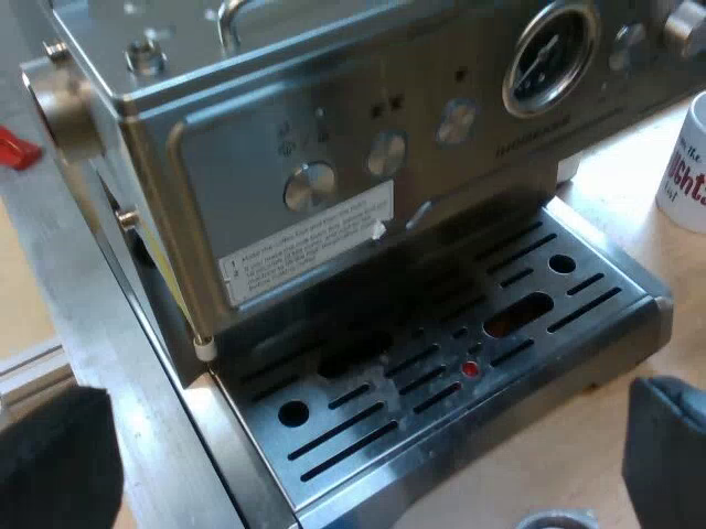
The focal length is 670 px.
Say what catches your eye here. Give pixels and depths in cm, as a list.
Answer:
- mug (686, 165): 54.7 cm

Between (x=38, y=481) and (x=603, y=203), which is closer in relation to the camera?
(x=38, y=481)

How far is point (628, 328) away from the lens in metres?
0.442

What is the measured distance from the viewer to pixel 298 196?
0.709ft

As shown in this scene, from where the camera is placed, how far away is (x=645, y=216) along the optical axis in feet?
1.897

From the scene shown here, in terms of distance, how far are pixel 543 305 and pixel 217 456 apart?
0.234 meters

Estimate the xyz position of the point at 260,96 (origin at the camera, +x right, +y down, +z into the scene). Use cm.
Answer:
(-2.8, -5.1, 18.4)

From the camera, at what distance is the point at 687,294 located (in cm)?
52.4

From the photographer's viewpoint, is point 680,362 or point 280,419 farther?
point 680,362

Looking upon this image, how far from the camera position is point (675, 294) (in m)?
0.524

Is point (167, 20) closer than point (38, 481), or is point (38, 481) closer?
point (38, 481)

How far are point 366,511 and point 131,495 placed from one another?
13.3 cm

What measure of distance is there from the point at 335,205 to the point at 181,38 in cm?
7.3

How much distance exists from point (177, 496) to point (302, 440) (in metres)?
0.076

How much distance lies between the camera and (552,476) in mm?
434

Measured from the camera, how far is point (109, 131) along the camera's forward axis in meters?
0.197

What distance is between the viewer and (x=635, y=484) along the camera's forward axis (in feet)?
0.389

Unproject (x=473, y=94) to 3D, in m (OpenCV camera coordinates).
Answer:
(0.038, -0.064, 0.230)
